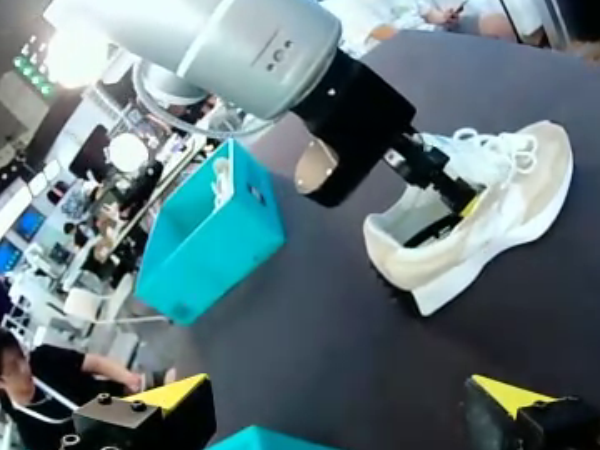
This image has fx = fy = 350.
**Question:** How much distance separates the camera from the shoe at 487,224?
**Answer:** 316 millimetres

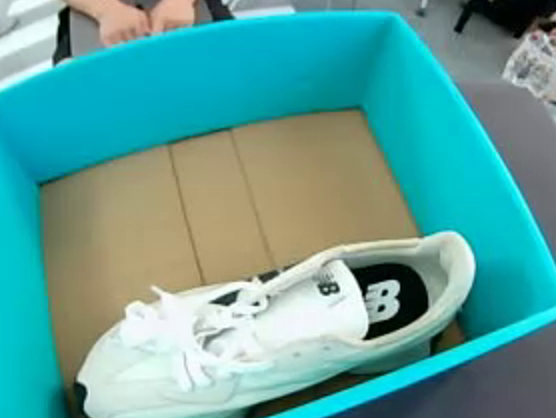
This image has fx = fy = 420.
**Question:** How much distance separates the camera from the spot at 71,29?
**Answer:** 820 millimetres

